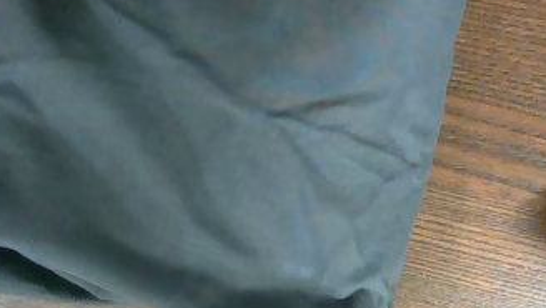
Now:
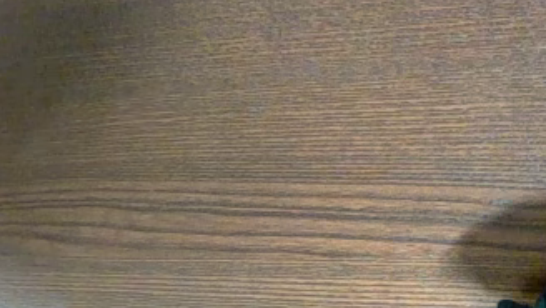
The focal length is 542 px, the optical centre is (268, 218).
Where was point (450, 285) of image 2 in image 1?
[520, 241]
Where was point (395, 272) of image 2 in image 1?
[459, 211]
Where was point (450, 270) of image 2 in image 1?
[526, 224]
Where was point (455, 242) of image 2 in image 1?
[542, 191]
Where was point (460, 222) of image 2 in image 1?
out of view
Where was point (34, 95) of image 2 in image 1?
out of view
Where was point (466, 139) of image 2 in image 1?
out of view
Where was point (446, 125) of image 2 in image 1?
out of view
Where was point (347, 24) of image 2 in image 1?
out of view
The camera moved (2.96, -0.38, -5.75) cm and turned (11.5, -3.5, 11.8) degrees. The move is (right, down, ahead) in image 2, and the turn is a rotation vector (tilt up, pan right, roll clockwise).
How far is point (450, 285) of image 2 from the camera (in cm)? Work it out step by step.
Match in image 1: (520, 241)
Lens distortion: small
With the camera's turn undone = (520, 241) rotated by (-11.5, 3.5, -11.8) degrees = (578, 295)
Shift in x = 578 − 450 = 128 px
Pixels from centre = 578 − 268 = 310 px
Depth = (focal length × move right − pixels from centre × move ahead) ÷ shift = (542 × 2.96 − 310 × (-5.75)) ÷ 128 = (1604.32 − (-1782.5)) ÷ 128 = 3386.82 ÷ 128 = 26.5 cm
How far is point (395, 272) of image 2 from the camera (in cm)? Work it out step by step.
Match in image 1: (459, 211)
Lens distortion: small
With the camera's turn undone = (459, 211) rotated by (-11.5, 3.5, -11.8) degrees = (505, 277)
Shift in x = 505 − 395 = 110 px
Pixels from centre = 505 − 268 = 237 px
Depth = (focal length × move right − pixels from centre × move ahead) ÷ shift = (542 × 2.96 − 237 × (-5.75)) ÷ 110 = (1604.32 − (-1362.75)) ÷ 110 = 2967.07 ÷ 110 = 27.0 cm
